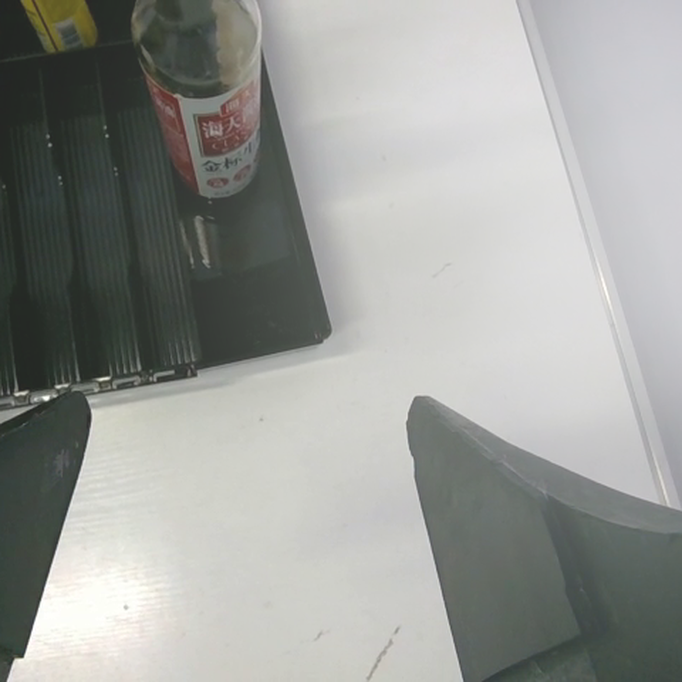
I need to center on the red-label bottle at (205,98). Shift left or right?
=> left
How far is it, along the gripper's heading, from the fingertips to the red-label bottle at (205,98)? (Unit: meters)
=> 0.197
